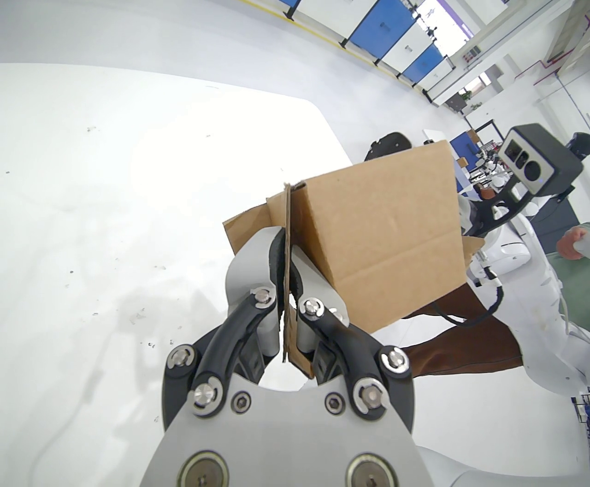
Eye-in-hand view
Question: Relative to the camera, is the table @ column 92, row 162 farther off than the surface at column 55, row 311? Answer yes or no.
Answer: yes

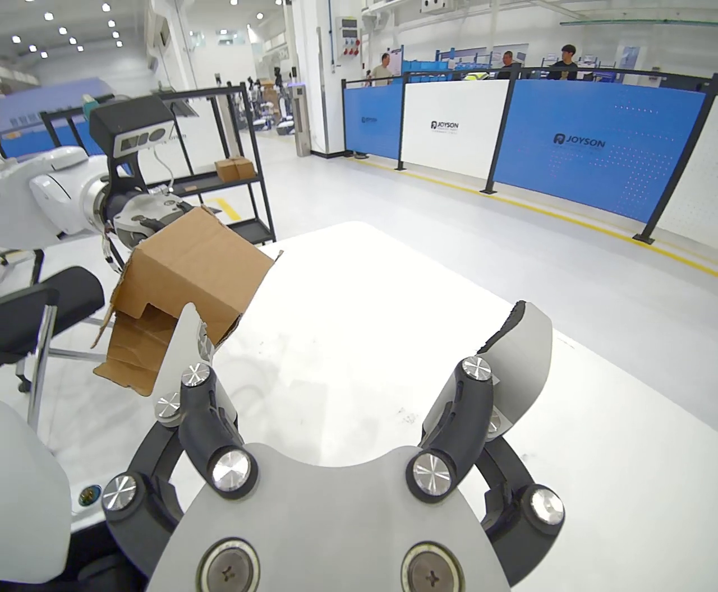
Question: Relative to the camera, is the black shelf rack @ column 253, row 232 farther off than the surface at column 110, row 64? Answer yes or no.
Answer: no

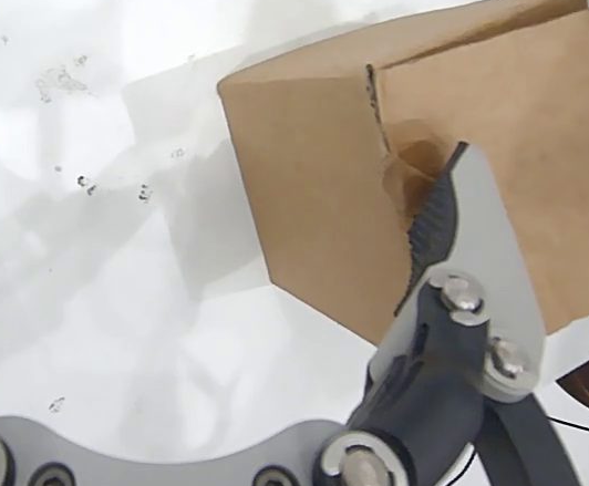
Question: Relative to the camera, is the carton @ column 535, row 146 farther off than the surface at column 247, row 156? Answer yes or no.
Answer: no

